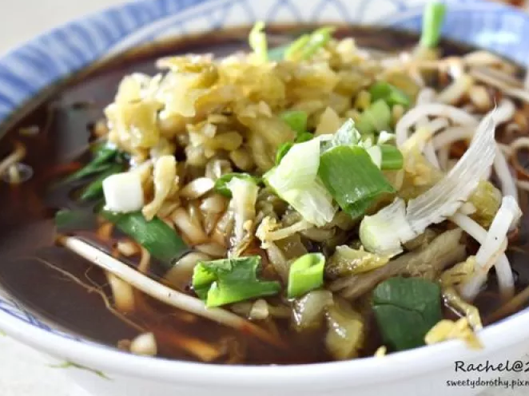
Input: what is distance of the spot at (x=220, y=93) to the camera
(Unit: centimeters) Digits only.
Output: 29.5
Input: Estimate the camera's range to the spot at (x=75, y=246). (Unit: centimeters) Digits only.
Output: 29.2
Input: For this image, determine the depth of the chopped green onion @ (x=231, y=281). (Unit: centimeters) Digits only.
Output: 26.5
Input: Work out how far the spot at (x=220, y=93) is from the chopped green onion @ (x=231, y=281). (Unit: centimeters) Digits only.
Output: 5.5
Input: Tell me the distance from the camera to the spot at (x=404, y=305). (Unit: centimeters) Digits only.
Output: 25.7
Input: What distance is the spot at (x=435, y=194) from the camera at? (Unit: centimeters) Digits only.
Output: 27.4
